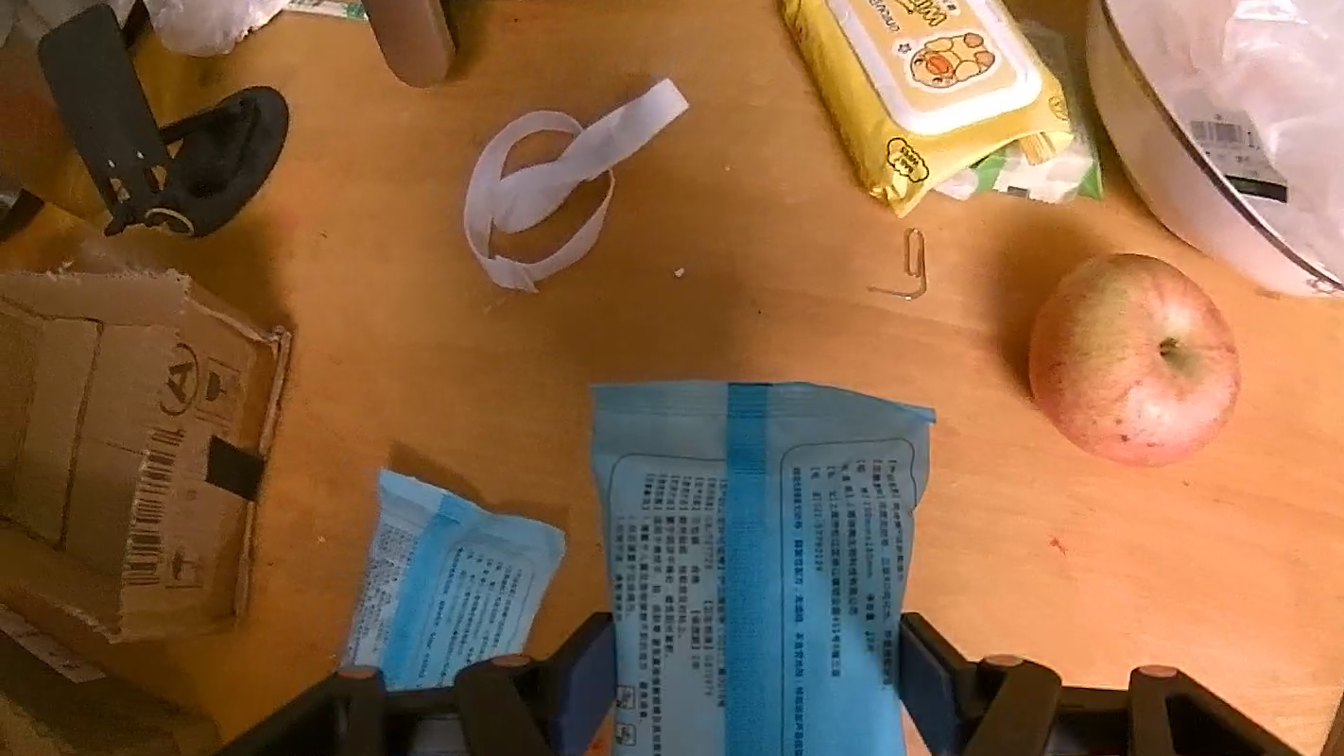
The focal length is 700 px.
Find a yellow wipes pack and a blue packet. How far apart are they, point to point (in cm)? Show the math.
Yellow wipes pack: pixel (926, 76), depth ≈ 23.0 cm
Blue packet: pixel (758, 510), depth ≈ 12.5 cm
Difference in the image plane ≈ 16.5 cm
Depth difference = 23.0 - 12.5 = 10.5 cm
Total distance = √(difference in the image plane² + depth difference²) = √(16.5² + 10.5²) = 19.6 cm
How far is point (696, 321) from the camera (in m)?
0.254
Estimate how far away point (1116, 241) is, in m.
0.269
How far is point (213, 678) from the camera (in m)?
0.223
